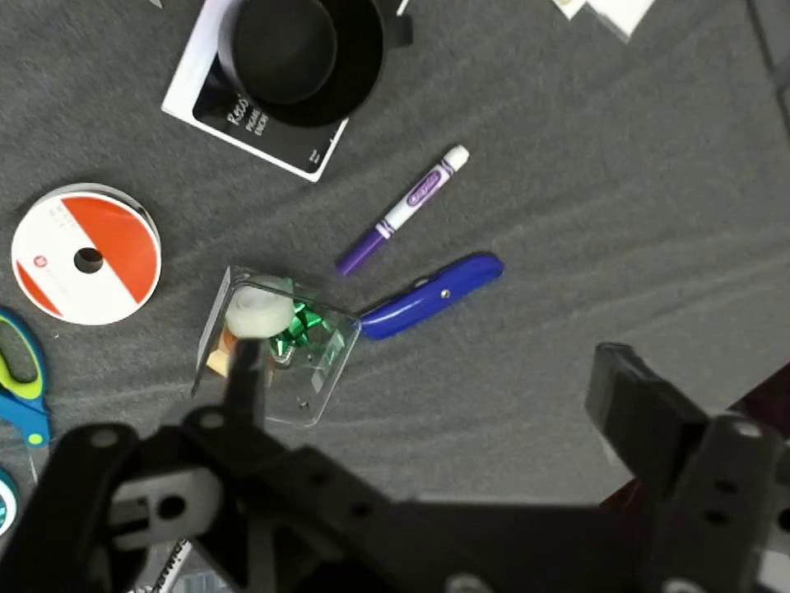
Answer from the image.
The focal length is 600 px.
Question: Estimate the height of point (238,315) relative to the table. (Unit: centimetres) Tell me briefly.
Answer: It's 5.7 cm up.

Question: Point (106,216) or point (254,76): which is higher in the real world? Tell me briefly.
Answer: It's point (254,76).

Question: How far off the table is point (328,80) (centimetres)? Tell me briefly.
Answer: Its height is 6.1 cm.

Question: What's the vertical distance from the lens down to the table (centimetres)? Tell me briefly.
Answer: It's 45.5 cm up.

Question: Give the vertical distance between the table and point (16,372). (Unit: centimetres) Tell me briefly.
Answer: It's 0.0 cm up.

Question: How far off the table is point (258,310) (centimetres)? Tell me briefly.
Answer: Its height is 6.1 cm.

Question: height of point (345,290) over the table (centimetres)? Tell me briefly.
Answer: Its height is 0.0 cm.

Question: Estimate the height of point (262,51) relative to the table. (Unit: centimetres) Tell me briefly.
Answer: Its height is 4.8 cm.

